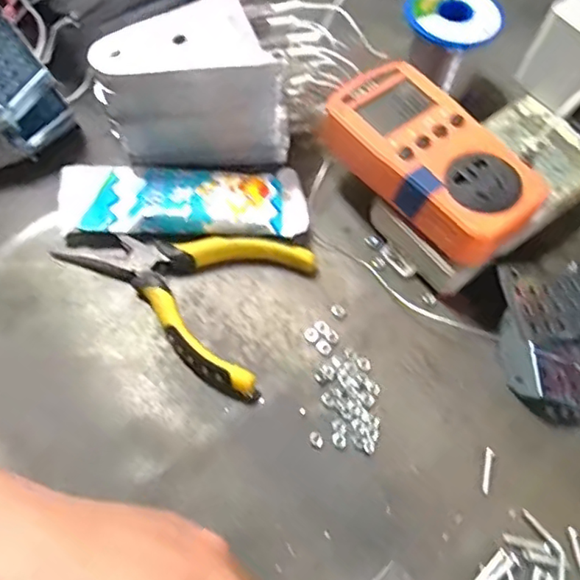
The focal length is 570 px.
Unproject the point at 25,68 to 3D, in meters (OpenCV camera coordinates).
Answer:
(-0.164, -0.137, 0.350)

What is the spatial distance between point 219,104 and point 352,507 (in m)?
0.242

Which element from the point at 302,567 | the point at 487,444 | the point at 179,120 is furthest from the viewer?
the point at 179,120

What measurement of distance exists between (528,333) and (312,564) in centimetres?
17.0

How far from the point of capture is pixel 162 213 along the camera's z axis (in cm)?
35.0

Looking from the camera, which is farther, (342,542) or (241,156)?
(241,156)

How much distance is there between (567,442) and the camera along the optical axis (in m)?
0.312

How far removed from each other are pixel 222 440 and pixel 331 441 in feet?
0.193

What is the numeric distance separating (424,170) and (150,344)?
0.183 metres

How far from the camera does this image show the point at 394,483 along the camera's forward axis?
11.72 inches

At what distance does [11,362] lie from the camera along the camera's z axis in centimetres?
32.3

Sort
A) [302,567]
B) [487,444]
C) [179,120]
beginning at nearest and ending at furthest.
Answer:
[302,567] < [487,444] < [179,120]

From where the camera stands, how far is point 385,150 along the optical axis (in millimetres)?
318

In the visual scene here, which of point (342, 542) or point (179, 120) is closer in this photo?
point (342, 542)

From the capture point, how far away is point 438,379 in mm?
325

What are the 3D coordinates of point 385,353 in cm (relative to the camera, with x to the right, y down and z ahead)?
(5.6, 3.7, 33.1)

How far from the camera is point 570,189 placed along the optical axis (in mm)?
353

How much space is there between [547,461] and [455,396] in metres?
0.058

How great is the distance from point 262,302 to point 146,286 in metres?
0.070

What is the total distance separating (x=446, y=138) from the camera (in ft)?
1.053

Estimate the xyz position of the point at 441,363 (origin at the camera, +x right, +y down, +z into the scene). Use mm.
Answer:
(89, 43, 330)

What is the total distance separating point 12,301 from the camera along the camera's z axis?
335 mm

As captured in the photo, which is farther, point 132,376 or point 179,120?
point 179,120
